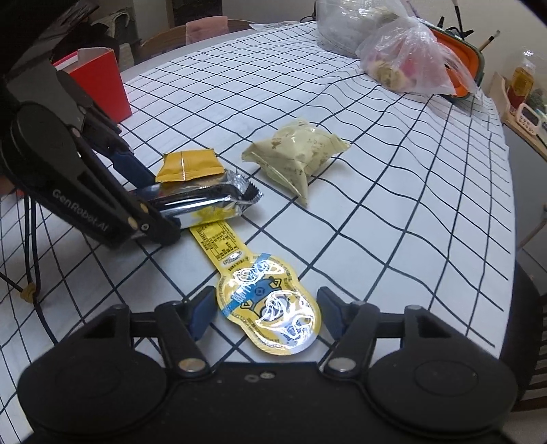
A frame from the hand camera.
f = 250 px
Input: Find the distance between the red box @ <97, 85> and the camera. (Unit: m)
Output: Roughly 0.231 meters from the viewpoint.
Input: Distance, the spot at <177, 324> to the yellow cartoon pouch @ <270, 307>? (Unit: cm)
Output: 7.6 centimeters or so.
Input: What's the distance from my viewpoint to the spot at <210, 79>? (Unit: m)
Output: The spot at <210, 79> sits about 0.364 meters away.
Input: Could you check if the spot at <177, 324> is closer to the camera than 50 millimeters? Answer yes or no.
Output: No
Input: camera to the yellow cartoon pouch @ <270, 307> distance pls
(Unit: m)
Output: 0.145 meters, roughly.
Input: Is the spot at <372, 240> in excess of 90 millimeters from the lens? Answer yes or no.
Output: Yes
